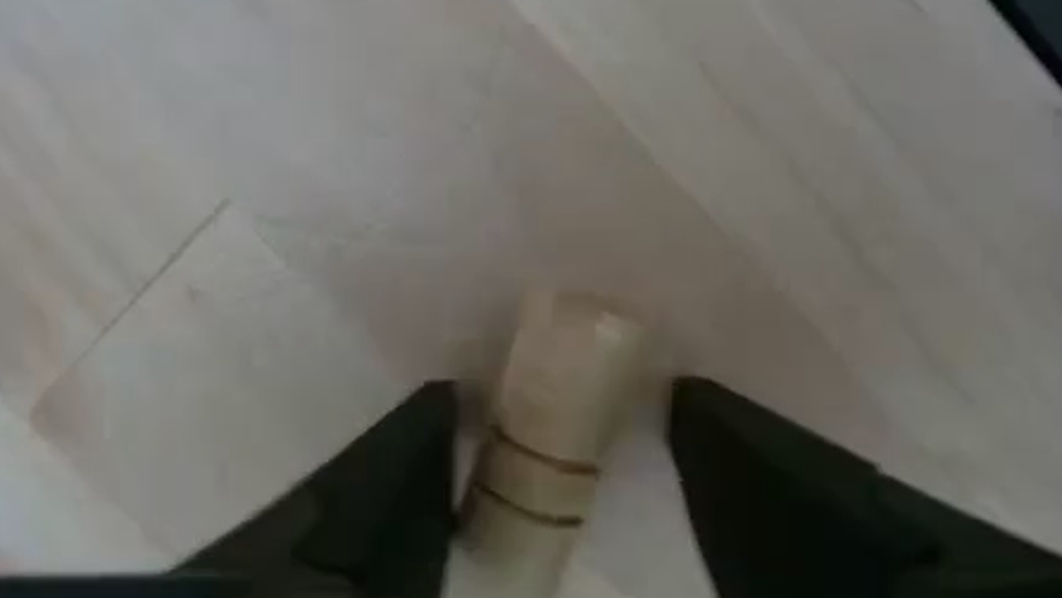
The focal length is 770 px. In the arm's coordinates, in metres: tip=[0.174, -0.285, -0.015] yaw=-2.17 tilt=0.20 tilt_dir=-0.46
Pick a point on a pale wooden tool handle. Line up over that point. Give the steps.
Pale wooden tool handle: pixel (572, 358)
Going straight down, the gripper lands at: (558, 402)
Offset right in the picture ≈ 0.001 m
Offset up in the picture ≈ 0.011 m
Picture right, in the arm's axes = (cos(yaw), sin(yaw)) = (cos(-2.17), sin(-2.17)) = (-0.564, -0.826)
Picture up, in the arm's axes = (-sin(yaw), cos(yaw)) = (0.826, -0.564)
Move = offset right · picture right + offset up · picture up = 0.001 · (-0.564, -0.826) + 0.011 · (0.826, -0.564) = (0.009, -0.007) m
New position = tip + move = (0.174, -0.285) + (0.009, -0.007) = (0.183, -0.292) m
Length of the move = √(0.009² + (-0.007)²) = 0.011 m
Lined up before the move (within 0.02 m)? 0.011 < 0.02, so yes
